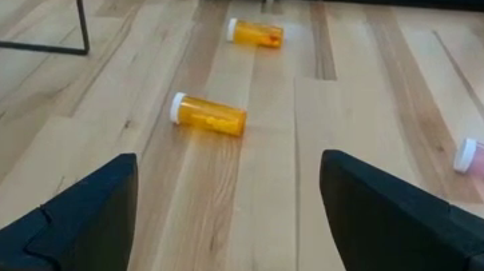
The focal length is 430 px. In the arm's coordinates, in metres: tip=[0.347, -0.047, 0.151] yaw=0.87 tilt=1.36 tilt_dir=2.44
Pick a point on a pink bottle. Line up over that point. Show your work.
Pink bottle: pixel (483, 160)
Where the gripper would land: below the image
Gap right in the image ≈ 0.216 m
Gap up in the image ≈ 0.168 m
Image right, in the arm's axes = (cos(yaw), sin(yaw)) = (cos(0.87), sin(0.87)) = (0.645, 0.764)
Image up, in the arm's axes = (-sin(yaw), cos(yaw)) = (-0.764, 0.645)
Move = gap right · image right + gap up · image up = 0.216 · (0.645, 0.764) + 0.168 · (-0.764, 0.645) = (0.011, 0.273) m
Goal = tip + move = (0.347, -0.047) + (0.011, 0.273) = (0.358, 0.226) m
Length of the move = √(0.011² + 0.273²) = 0.273 m
Lined up to begin with (within 0.02 m)? 0.273 ≥ 0.02, so no
